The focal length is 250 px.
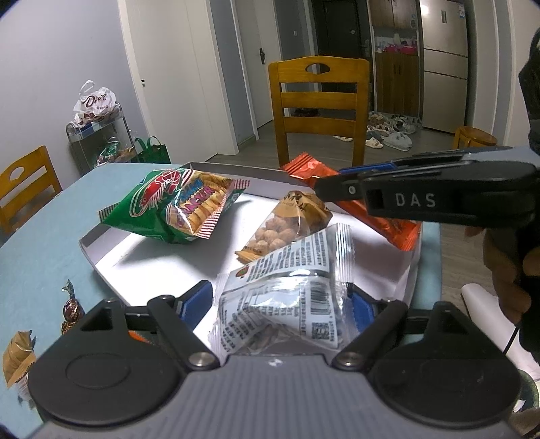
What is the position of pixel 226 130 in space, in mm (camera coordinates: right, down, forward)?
(-473, -937, 2349)

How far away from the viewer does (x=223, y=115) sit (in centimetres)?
224.9

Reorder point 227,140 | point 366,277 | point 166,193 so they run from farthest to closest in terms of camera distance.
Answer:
point 227,140, point 166,193, point 366,277

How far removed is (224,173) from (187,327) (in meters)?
0.26

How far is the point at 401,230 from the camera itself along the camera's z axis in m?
0.16

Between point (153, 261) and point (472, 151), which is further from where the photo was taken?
point (153, 261)

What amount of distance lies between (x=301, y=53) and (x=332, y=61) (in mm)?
3123

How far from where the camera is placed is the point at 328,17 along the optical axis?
2.85 meters

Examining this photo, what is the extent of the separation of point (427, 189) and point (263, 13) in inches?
143.11

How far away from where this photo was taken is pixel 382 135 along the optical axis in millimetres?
2357

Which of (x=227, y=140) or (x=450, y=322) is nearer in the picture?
(x=450, y=322)

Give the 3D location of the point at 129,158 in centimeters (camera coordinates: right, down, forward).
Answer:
(-86.9, -39.6, 129.0)

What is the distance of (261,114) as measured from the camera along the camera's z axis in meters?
3.13

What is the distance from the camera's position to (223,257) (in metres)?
0.23

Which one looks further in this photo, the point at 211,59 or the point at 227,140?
the point at 227,140

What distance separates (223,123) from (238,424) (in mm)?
2542

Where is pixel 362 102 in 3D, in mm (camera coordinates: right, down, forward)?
(333, -462, 832)

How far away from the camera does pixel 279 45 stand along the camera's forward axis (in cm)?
269.6

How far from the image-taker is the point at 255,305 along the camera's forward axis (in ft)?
0.36

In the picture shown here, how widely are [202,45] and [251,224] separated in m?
2.35

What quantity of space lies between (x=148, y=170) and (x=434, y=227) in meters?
0.50

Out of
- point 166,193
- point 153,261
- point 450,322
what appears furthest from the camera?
point 153,261

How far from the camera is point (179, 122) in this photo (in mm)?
1955
